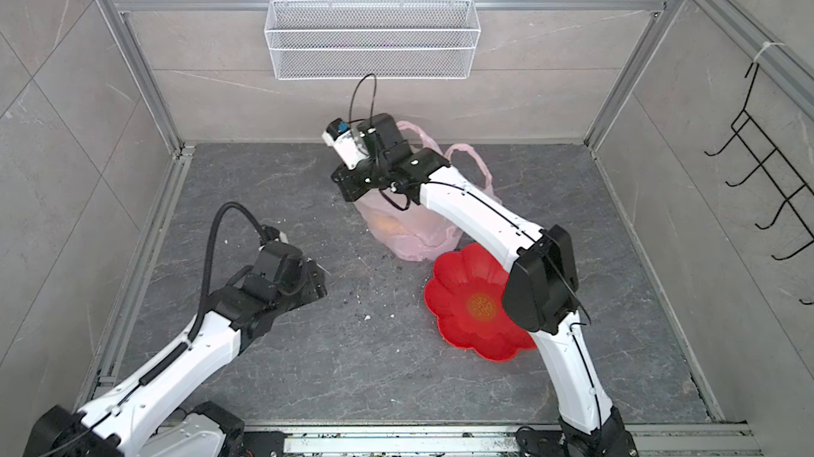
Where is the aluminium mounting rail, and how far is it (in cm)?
(672, 456), 76.5 cm
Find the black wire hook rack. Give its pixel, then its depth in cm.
(789, 189), 71.1 cm
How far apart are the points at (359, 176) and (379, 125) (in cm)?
12.9
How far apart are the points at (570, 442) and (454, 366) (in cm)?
23.5
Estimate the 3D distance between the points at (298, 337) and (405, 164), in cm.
44.5
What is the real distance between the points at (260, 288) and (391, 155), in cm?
29.0
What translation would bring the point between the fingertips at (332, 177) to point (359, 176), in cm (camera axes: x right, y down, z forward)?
5.7, -0.1, -10.9
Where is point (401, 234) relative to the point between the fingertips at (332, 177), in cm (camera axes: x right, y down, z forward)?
14.9, 12.6, 7.3
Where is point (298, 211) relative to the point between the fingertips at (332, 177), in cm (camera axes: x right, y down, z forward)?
-9.9, 8.2, 17.3
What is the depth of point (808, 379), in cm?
67.4
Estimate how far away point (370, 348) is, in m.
0.871
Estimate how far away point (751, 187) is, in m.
0.777
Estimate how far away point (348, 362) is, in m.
0.854
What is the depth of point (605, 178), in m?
1.220
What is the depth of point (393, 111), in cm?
119.0
